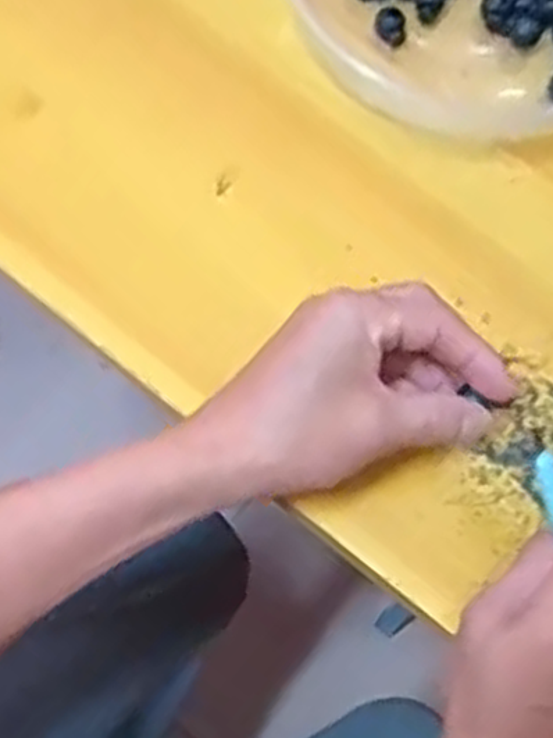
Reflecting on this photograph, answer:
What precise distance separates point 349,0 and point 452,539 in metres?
0.289

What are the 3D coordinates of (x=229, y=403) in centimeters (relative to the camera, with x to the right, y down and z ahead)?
(-2.0, 1.6, 42.7)

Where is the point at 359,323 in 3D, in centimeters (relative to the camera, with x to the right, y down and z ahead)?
(3.3, -1.6, 42.5)

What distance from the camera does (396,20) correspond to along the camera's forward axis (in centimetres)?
57.3

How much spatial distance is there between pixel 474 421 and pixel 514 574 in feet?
0.225

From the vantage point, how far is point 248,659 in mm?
899

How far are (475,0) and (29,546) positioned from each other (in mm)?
379

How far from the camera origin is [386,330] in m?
0.426

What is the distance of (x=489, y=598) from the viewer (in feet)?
1.438

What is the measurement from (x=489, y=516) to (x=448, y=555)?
0.029 meters

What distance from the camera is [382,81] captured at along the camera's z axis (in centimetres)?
54.8

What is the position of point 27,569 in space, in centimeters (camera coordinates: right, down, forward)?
(-9.8, 7.8, 37.9)

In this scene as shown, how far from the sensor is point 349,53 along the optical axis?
54.9 cm

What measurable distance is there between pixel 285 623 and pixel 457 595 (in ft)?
1.596

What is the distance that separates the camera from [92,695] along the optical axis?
1.864 feet

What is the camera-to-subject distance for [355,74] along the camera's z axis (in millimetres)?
544

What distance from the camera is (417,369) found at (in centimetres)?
47.2
